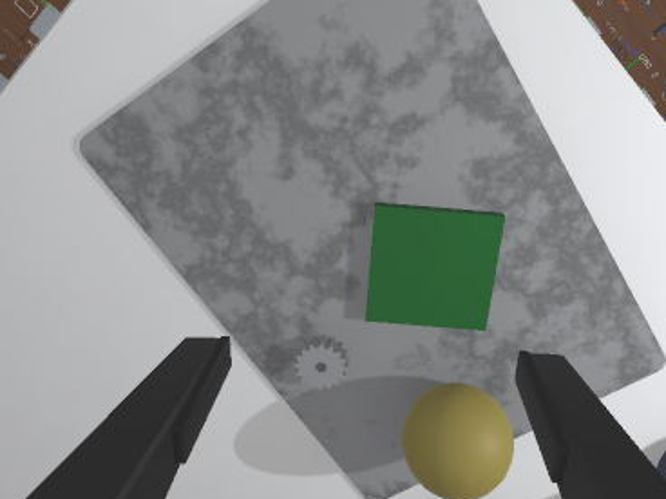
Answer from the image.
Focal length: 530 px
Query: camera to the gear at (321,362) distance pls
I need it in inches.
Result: The gear at (321,362) lies at roughly 12.3 inches from the camera.
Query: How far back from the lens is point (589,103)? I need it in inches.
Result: Relative to the camera, point (589,103) sits at a depth of 10.1 inches.
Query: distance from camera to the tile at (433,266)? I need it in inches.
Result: Along the camera's viewing axis, the tile at (433,266) is 11.3 inches out.
